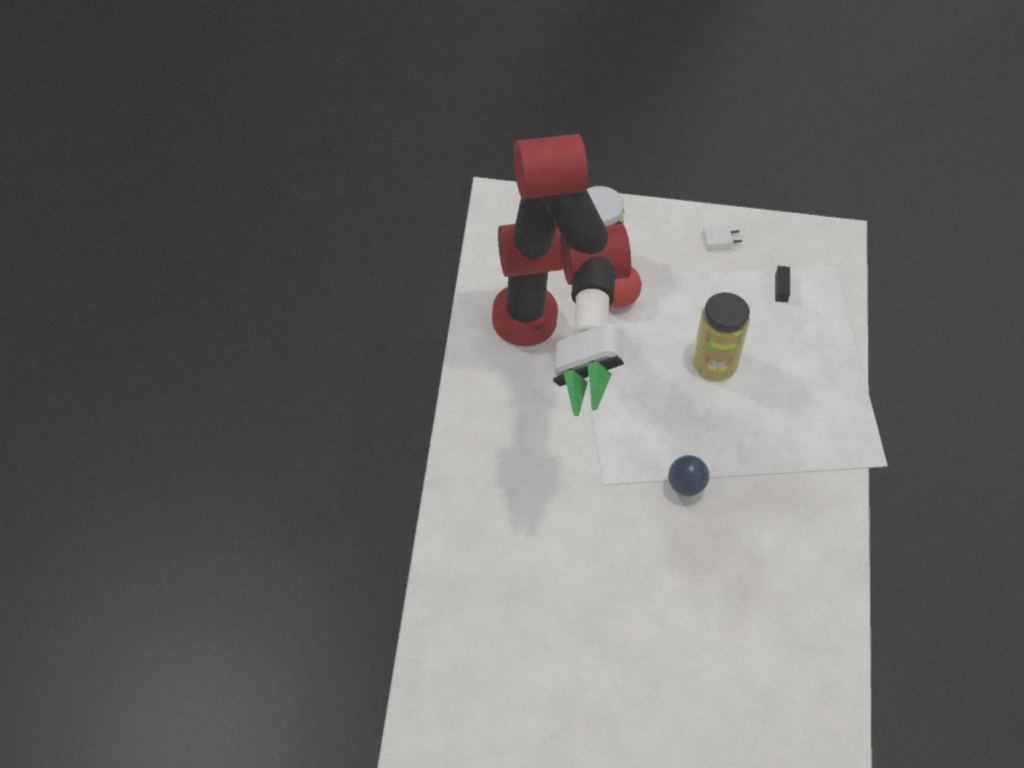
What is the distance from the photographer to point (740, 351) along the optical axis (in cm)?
246.8

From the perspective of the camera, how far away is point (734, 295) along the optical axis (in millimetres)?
2434

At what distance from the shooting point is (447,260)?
344.5cm

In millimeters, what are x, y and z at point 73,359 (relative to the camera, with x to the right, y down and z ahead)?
(-824, -46, 3272)

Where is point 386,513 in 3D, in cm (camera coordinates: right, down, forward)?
(-22.4, 23.1, 311.2)

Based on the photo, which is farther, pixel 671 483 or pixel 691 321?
pixel 691 321

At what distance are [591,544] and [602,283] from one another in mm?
364

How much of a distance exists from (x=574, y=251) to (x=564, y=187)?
117 mm

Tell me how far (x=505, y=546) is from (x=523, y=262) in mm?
388

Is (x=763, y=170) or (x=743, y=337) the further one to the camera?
(x=763, y=170)

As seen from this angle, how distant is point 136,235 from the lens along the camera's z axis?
135.72 inches

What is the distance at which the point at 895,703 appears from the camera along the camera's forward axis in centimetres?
294.5

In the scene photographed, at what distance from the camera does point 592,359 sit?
2173 millimetres

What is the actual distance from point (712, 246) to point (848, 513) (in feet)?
1.587

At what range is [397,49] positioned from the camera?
3.769m

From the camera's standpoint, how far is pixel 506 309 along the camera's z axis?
252.5cm

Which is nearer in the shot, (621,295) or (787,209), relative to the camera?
(621,295)
